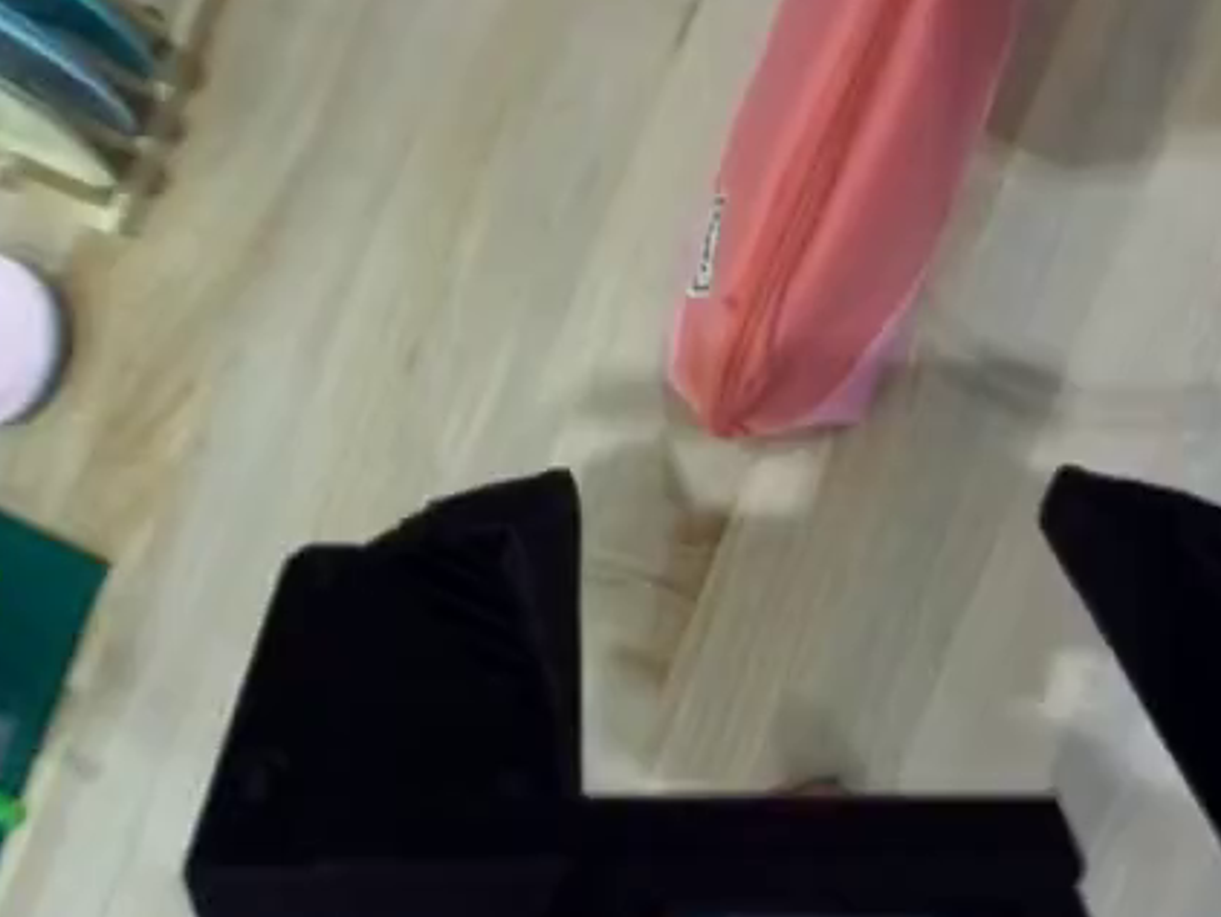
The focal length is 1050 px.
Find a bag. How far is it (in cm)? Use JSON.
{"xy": [817, 212], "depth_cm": 32.2}
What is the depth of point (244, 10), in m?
0.47
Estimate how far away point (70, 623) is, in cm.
46.1
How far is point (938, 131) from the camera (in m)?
0.35
